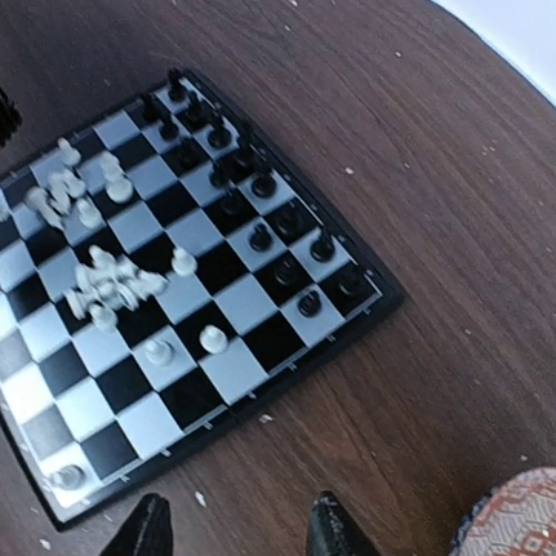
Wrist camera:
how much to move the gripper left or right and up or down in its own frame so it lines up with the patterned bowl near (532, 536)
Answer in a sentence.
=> The gripper should go 20.9 cm right and 16.6 cm down.
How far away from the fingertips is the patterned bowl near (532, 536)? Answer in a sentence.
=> Distance is 27.5 cm.
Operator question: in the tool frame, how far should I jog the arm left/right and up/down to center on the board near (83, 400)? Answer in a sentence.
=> The sideways and vertical offset from the gripper's axis to the board near (83, 400) is 9.9 cm left and 9.5 cm down.
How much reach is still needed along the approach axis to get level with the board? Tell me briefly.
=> 15.1 cm along the approach axis.
